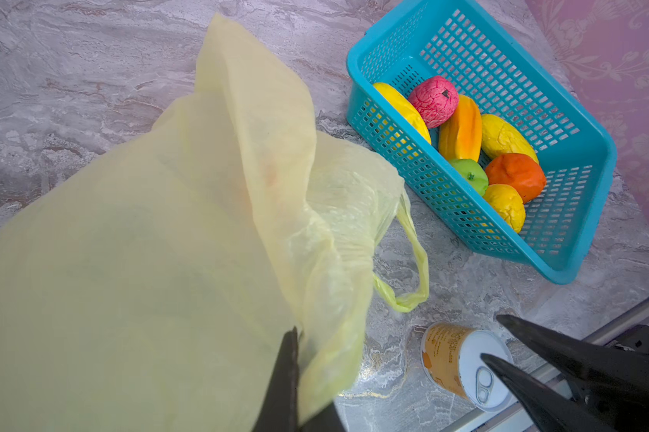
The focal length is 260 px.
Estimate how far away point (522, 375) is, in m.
0.148
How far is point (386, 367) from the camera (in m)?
0.321
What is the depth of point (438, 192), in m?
0.348
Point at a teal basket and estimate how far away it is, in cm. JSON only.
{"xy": [393, 16], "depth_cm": 33.8}
